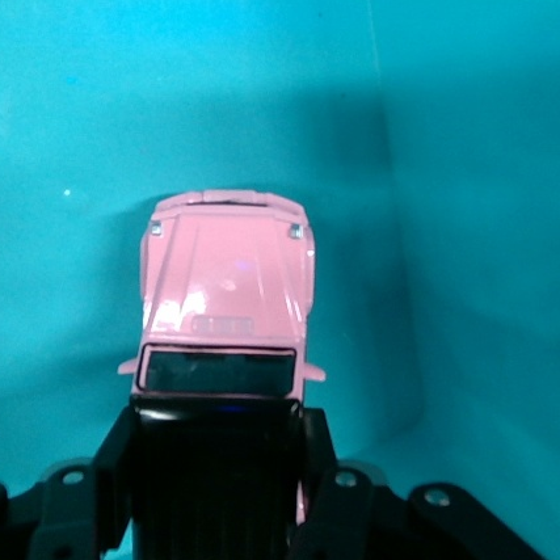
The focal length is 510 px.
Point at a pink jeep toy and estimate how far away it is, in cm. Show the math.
Pixel: (227, 255)
Opposite edges: (142, 291), (312, 297)
Size in the image = √((312 - 142)² + (297 - 291)²) = 170 px
Real size ≈ 4.8 cm
Distance = focal length × real size / size in the image = 510 × 4.8 / 170 = 14.4 cm
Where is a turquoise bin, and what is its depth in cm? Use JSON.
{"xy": [458, 97], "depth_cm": 15.4}
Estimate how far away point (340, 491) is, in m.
0.111
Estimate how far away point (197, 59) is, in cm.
15.9
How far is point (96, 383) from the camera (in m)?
0.184
